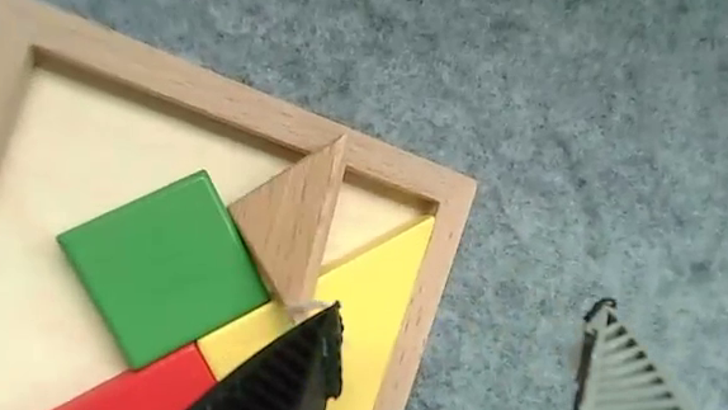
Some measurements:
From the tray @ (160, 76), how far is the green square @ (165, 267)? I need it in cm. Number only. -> 4.3
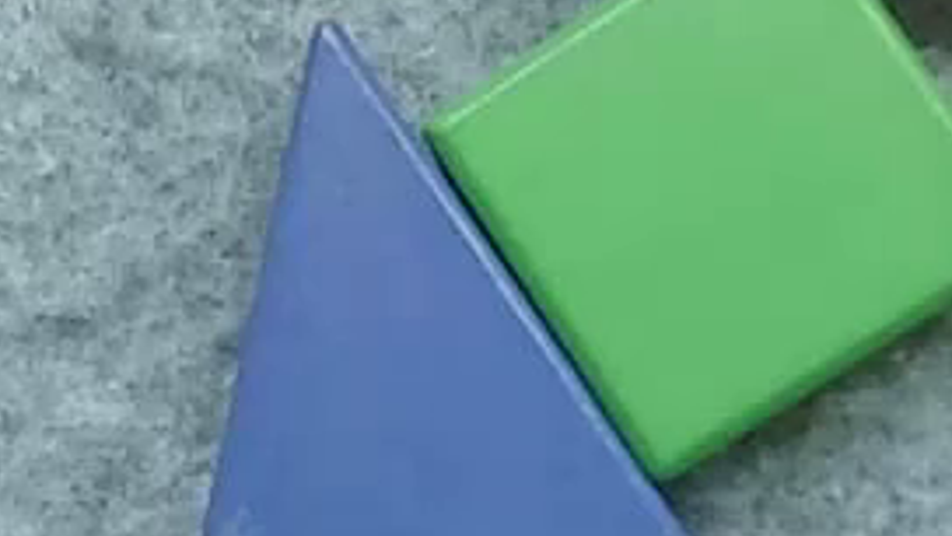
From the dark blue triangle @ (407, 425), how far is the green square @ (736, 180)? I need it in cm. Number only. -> 3.2
